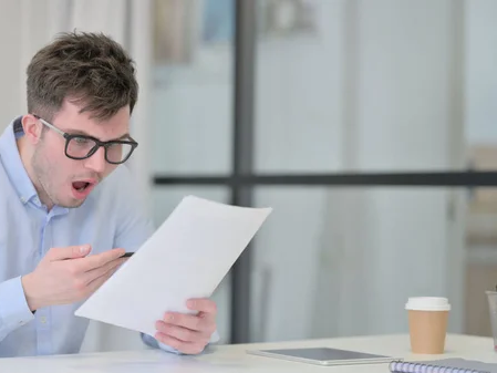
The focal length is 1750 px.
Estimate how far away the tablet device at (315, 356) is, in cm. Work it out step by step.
Edge pixels: (248, 351), (400, 359)
Actual span ≈ 26.4 cm
Span in the image = √((400 - 248)² + (359 - 351)²) = 152 px
Depth = focal length × actual span / span in the image = 1750 × 26.4 / 152 = 303.9 cm
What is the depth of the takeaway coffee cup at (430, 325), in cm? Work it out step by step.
Edge pixels: (427, 296), (427, 354)
Actual span ≈ 10.4 cm
Span in the image = 354 - 296 = 58 px
Depth = focal length × actual span / span in the image = 1750 × 10.4 / 58 = 313.8 cm
